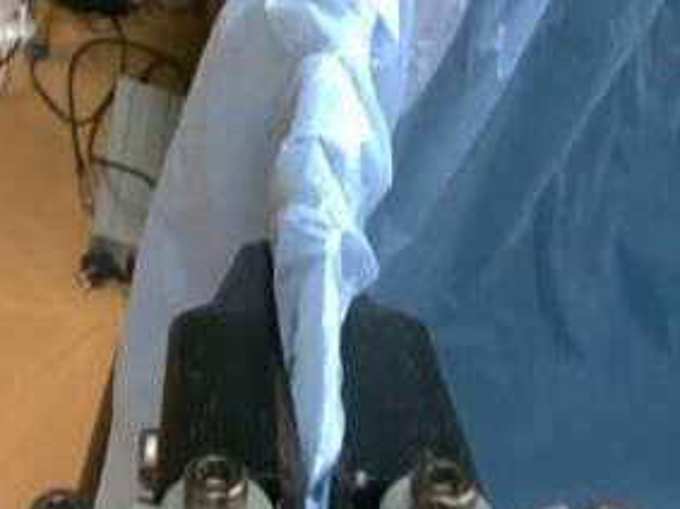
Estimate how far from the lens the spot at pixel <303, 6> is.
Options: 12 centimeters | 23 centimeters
12 centimeters
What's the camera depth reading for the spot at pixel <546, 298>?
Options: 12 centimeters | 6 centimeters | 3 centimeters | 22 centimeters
22 centimeters
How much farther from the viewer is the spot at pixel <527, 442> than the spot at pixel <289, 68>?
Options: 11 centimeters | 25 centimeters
11 centimeters
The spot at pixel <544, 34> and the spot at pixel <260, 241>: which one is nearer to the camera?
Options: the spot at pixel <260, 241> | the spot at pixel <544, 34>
the spot at pixel <260, 241>
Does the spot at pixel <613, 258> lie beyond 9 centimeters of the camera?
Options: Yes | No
Yes
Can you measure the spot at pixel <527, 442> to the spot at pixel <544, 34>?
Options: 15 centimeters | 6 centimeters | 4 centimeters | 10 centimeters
10 centimeters
